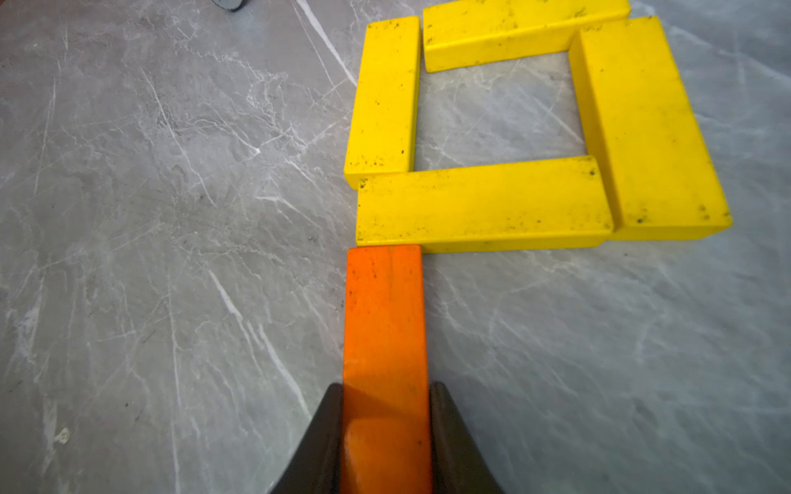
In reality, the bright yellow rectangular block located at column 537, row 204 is 3.1 centimeters wide.
